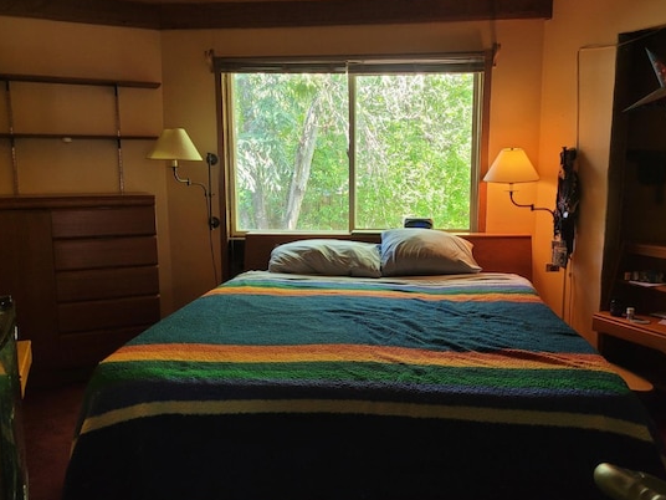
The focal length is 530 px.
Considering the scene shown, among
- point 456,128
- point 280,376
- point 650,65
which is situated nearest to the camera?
point 280,376

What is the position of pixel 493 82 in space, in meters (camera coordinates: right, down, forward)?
(1.05, -1.09, 3.39)

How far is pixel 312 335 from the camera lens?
6.36 ft

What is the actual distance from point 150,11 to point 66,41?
56 cm

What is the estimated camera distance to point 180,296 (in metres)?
3.80

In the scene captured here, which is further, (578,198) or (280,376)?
(578,198)

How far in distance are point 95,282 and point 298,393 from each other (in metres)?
2.14

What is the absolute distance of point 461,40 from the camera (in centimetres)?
337

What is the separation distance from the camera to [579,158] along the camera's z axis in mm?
3085

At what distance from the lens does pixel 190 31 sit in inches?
140

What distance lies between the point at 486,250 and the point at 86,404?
2.57m

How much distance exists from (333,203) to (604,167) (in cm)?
170

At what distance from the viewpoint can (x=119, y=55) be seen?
11.5 feet

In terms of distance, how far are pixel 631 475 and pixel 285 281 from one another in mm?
2244

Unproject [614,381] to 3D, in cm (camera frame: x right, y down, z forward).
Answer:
(81, 38, 150)

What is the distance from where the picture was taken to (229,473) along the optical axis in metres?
1.50

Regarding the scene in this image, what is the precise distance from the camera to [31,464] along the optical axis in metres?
2.32

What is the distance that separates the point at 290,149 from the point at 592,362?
8.29 feet

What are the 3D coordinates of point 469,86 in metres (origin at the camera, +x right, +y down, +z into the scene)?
(0.91, -1.09, 3.48)

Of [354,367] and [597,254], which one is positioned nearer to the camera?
[354,367]

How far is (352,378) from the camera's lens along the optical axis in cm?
154

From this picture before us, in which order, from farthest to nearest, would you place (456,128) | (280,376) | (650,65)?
(456,128) > (650,65) > (280,376)
